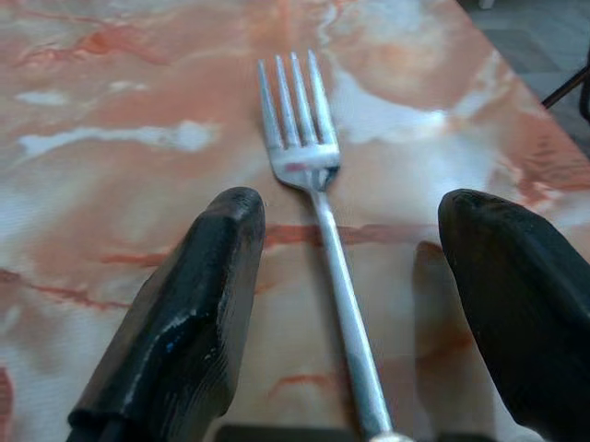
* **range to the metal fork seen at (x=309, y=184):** 11.4 cm
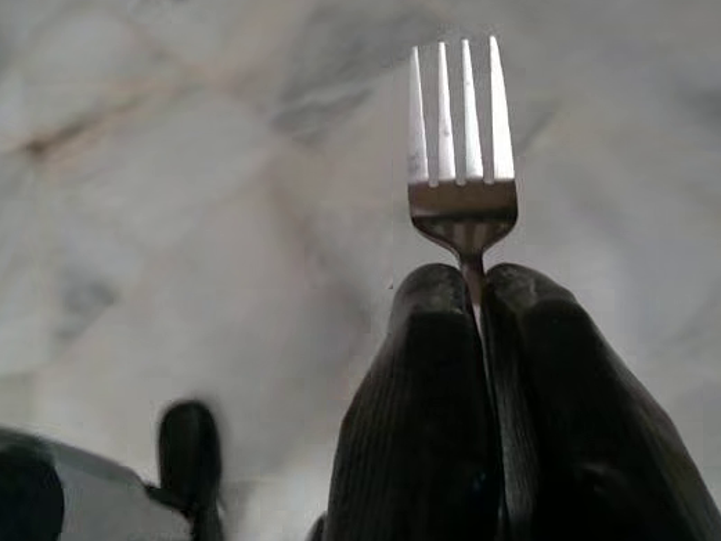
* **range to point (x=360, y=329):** 66.9 cm
